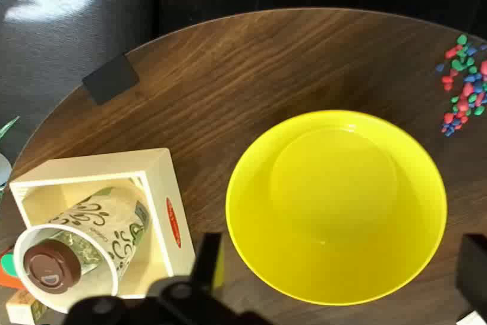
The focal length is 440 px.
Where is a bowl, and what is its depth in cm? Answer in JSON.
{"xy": [337, 199], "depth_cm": 41.1}
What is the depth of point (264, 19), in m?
0.36
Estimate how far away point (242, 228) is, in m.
0.38
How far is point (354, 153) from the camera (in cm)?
38.9
